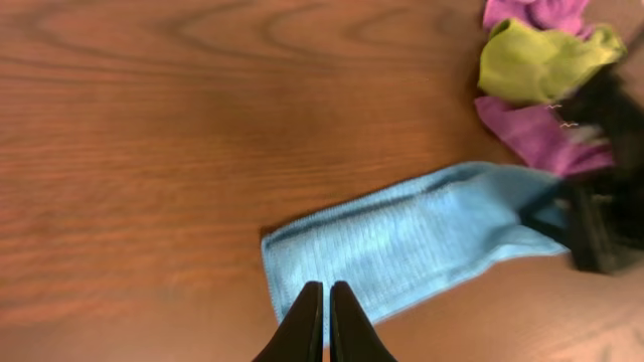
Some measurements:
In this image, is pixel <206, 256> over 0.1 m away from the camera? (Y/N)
Y

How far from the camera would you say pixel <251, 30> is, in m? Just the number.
0.347

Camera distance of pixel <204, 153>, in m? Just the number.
0.298

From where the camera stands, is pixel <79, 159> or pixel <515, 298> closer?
pixel <79, 159>

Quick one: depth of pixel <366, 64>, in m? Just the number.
0.386

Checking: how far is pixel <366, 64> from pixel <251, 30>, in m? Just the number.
0.136

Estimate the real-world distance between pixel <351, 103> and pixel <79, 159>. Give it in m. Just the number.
0.260

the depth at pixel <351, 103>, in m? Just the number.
0.364

